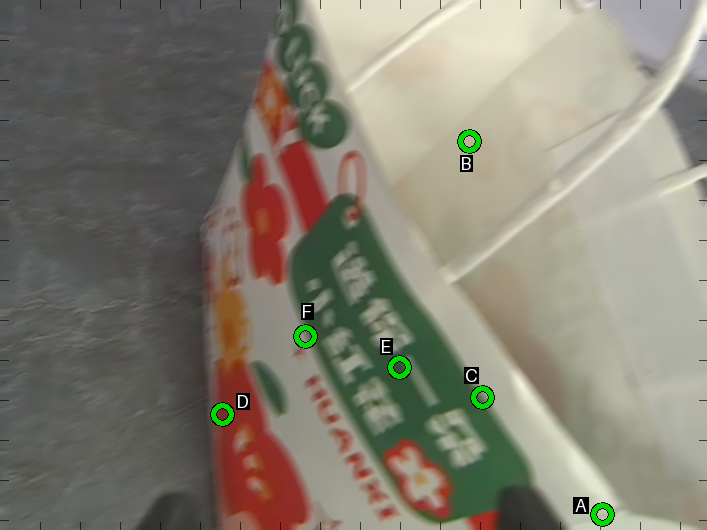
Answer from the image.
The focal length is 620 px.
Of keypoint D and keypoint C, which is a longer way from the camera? keypoint D
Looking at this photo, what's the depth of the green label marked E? 7.6 inches
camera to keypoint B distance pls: 13.2 inches
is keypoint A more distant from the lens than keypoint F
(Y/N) N
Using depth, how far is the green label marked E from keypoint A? 2.4 inches
